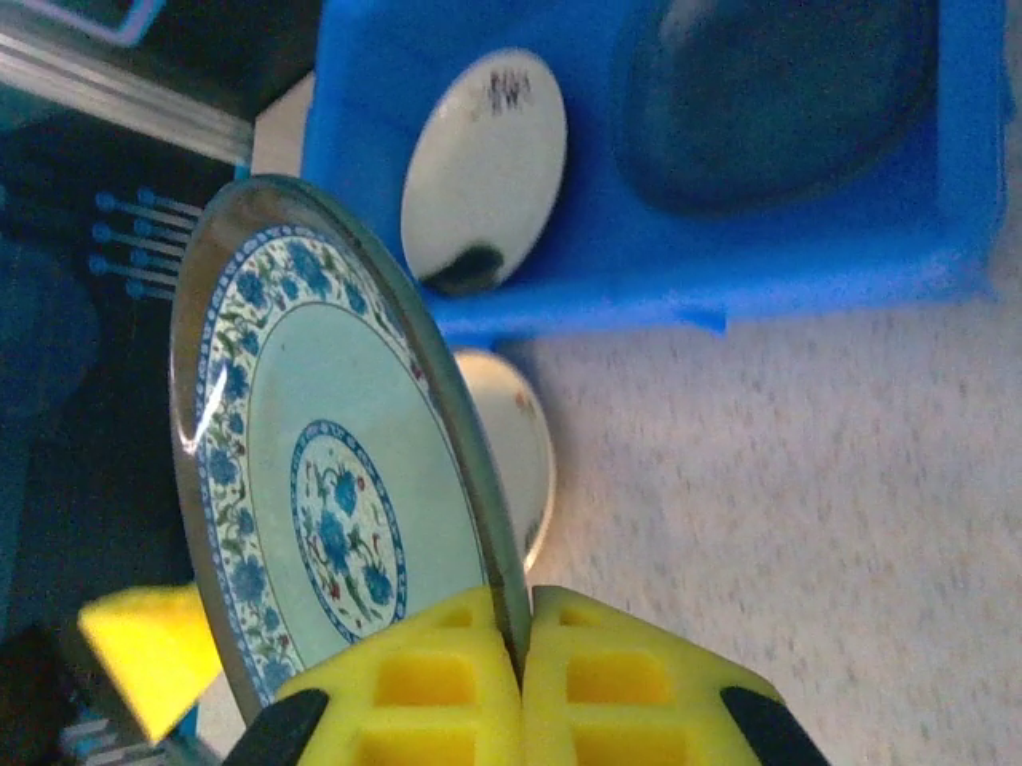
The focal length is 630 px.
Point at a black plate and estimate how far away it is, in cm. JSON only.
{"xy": [767, 94], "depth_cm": 27.5}
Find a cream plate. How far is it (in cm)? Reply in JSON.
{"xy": [486, 168], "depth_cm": 39.7}
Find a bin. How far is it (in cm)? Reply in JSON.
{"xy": [671, 240], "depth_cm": 31.0}
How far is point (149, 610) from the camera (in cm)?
23.7
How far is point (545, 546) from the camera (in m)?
0.353
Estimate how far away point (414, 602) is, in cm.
12.5
